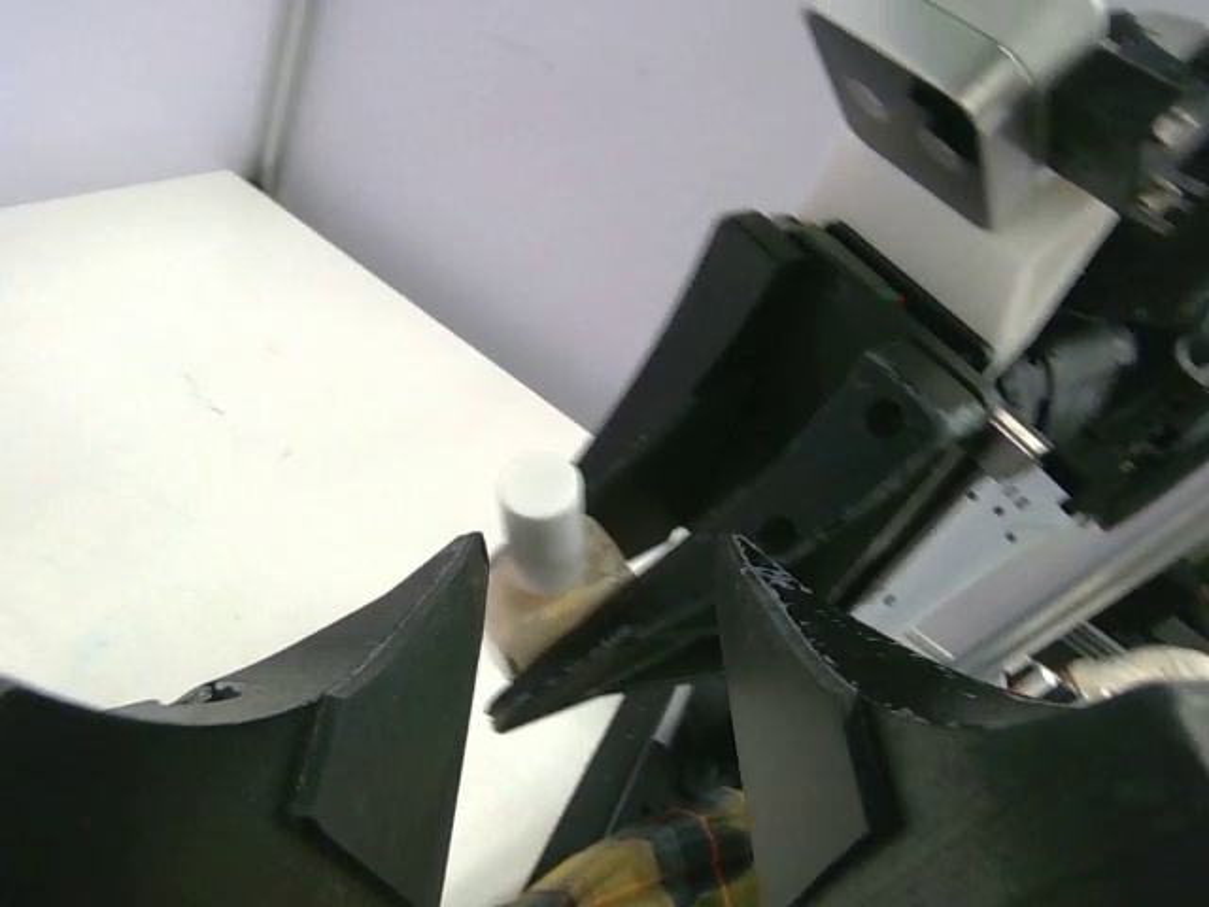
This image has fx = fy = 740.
- gripper aperture needed for the white cap near (539, 490) in centimetres? Digits only.
= 1.5
- Any idea how far the white cap near (539, 490) is from the bottle near (556, 567) in centimetres? Digits only.
= 2.1
- If I'm looking through this camera, how far away is the bottle near (556, 567) in centimetres? Digits only.
= 15.3
